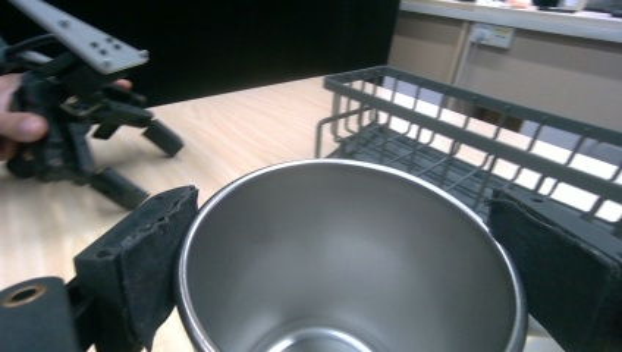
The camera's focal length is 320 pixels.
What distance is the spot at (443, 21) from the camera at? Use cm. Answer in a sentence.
Its depth is about 158.4cm.
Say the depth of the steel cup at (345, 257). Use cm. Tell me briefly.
Close to 11.5cm.
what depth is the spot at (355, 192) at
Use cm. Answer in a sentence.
Its depth is about 10.6cm.
